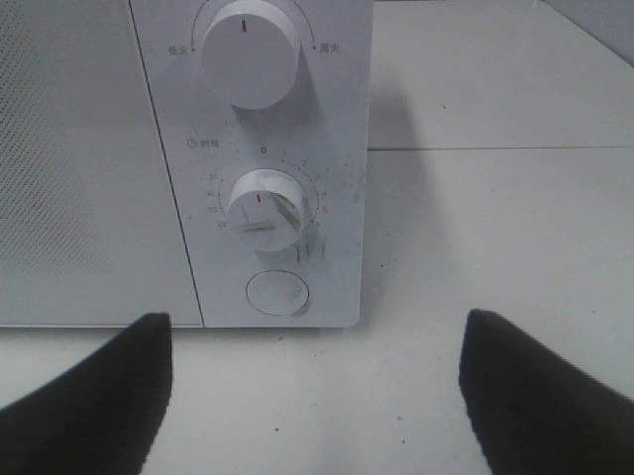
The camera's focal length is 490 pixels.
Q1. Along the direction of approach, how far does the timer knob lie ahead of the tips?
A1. 0.111 meters

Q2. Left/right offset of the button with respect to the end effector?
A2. left: 0.020 meters

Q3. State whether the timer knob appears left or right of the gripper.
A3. left

